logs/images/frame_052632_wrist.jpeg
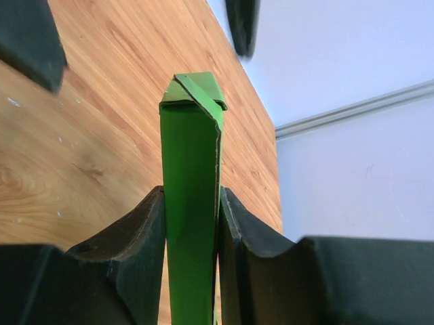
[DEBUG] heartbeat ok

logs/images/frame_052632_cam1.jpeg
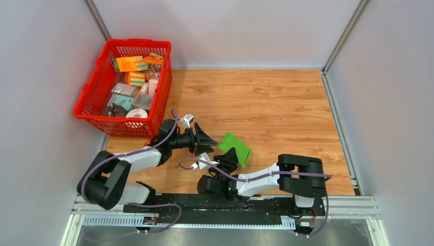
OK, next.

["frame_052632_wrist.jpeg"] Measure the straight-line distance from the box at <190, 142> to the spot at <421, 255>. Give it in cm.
8.3 centimeters.

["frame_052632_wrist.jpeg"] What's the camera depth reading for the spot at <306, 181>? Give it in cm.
78.8 centimeters.

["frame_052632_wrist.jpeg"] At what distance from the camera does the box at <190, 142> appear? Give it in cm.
10.9 centimeters.

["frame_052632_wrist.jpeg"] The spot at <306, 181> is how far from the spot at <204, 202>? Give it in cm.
71.4 centimeters.

